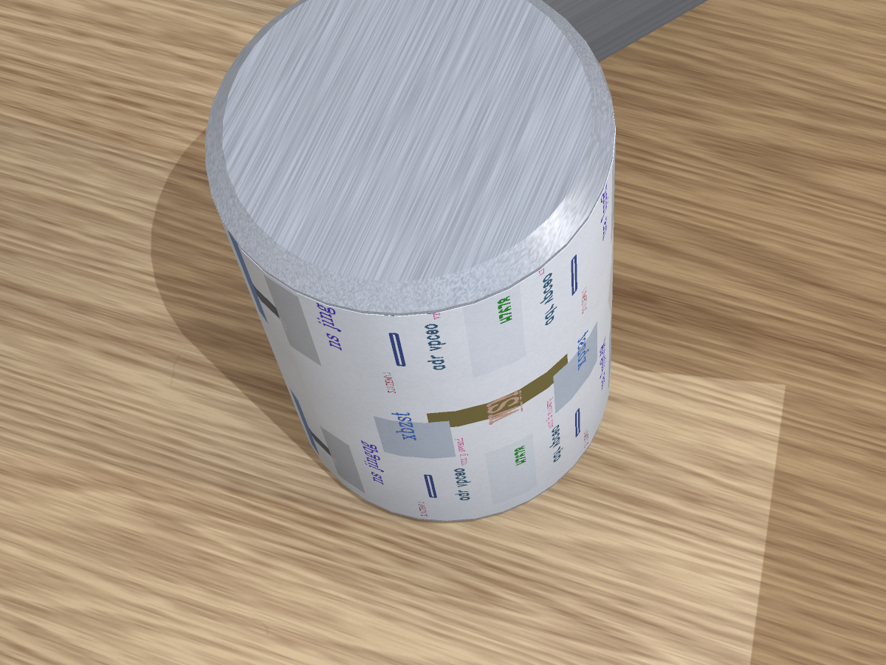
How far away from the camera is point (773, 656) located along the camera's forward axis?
0.35 meters

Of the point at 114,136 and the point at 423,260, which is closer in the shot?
the point at 423,260

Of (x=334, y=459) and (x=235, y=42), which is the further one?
(x=235, y=42)

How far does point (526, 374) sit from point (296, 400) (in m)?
0.06

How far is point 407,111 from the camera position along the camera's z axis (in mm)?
292

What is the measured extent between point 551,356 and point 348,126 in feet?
0.20

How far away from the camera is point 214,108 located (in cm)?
30.0

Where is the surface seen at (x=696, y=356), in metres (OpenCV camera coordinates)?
(0.060, 0.006, 0.387)

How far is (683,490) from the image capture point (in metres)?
0.37

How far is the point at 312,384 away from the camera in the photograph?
1.062 feet

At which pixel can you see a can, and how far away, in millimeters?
(427,240), 280 millimeters

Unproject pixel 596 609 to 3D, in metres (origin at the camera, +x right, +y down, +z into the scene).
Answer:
(0.034, 0.061, 0.362)

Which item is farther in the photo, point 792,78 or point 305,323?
point 792,78

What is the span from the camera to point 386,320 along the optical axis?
282 millimetres

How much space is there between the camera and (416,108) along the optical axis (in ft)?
0.96

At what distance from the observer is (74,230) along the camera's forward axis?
1.369ft

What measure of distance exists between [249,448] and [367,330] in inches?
4.28
